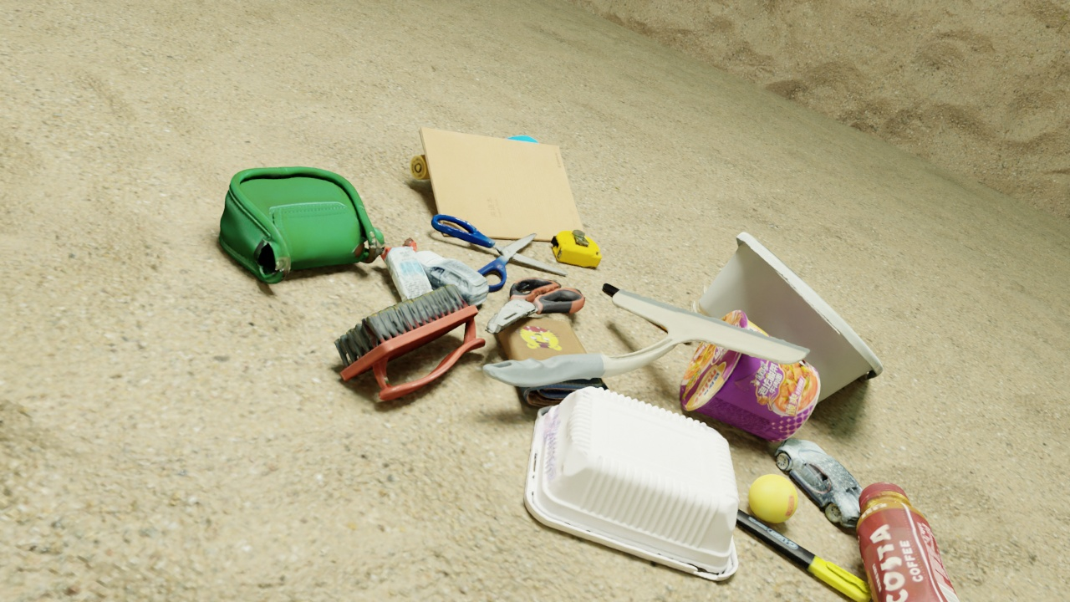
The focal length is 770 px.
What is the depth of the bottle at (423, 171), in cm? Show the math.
Edges: (410, 169), (538, 142)
True size parallel to the image plane: about 17.4 cm
Size in the image = sqrt((538 - 410)^2 + (169 - 142)^2) = 131 px
Distance = focal length * true size / size in the image = 770 * 17.4 / 131 = 102.3 cm
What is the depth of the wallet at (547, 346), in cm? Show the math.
Edges: (521, 319), (557, 404)
True size parallel to the image plane: about 8.7 cm
Size in the image = sqrt((557 - 521)^2 + (404 - 319)^2) = 92 px
Distance = focal length * true size / size in the image = 770 * 8.7 / 92 = 72.8 cm
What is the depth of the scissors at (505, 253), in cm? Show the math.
Edges: (431, 220), (566, 275)
True size parallel to the image plane: about 16.6 cm
Size in the image = sqrt((566 - 431)^2 + (275 - 220)^2) = 146 px
Distance = focal length * true size / size in the image = 770 * 16.6 / 146 = 87.5 cm
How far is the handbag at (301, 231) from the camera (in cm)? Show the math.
Edges: (219, 234), (383, 234)
True size parallel to the image plane: about 15.6 cm
Size in the image = 383 - 219 = 164 px
Distance = focal length * true size / size in the image = 770 * 15.6 / 164 = 73.2 cm
